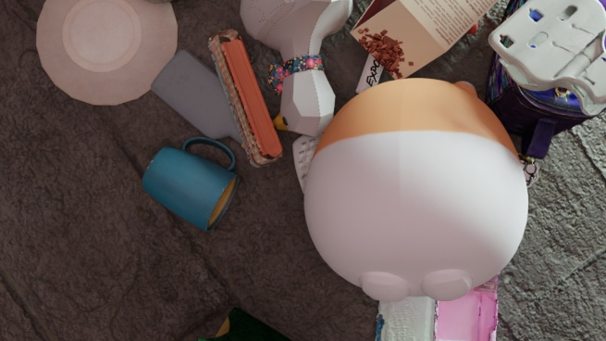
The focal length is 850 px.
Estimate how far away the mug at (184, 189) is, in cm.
110.4
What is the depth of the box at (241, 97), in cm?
108.8
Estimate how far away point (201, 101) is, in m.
1.097
